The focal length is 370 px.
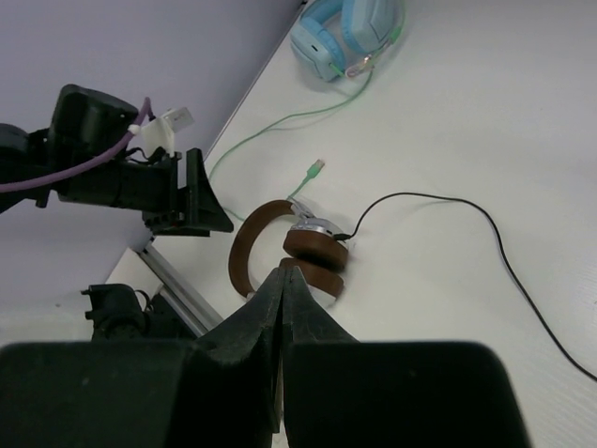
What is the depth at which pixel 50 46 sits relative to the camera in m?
0.602

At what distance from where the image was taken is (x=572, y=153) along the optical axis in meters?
0.368

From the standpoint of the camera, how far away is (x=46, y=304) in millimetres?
465

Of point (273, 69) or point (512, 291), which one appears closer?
point (512, 291)

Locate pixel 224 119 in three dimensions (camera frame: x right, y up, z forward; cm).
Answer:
(-16.6, 23.6, 84.0)

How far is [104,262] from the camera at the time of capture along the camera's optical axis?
78.0cm

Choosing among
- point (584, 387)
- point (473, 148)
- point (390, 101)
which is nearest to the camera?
point (584, 387)

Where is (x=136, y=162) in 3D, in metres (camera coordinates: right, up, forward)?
(-0.187, 0.072, 0.428)

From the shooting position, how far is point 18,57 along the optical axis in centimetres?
58.3

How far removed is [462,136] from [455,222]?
0.372 ft

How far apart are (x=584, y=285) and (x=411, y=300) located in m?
0.154

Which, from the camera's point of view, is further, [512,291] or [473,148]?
[473,148]

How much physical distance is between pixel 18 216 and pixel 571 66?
85.3 cm

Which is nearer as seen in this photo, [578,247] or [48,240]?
[578,247]

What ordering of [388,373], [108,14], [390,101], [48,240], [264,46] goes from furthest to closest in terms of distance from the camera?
[264,46] → [48,240] → [108,14] → [390,101] → [388,373]

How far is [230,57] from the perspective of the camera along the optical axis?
0.799 metres

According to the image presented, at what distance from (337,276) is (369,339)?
0.078 m

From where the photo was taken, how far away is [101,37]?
0.641 metres

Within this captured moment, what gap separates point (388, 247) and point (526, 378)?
0.622ft

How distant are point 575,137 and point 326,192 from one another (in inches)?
11.71

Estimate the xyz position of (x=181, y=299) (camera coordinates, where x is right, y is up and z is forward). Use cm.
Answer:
(-19.9, -12.8, 63.2)

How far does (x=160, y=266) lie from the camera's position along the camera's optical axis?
2.322 ft

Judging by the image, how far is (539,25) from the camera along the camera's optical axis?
1.470 feet
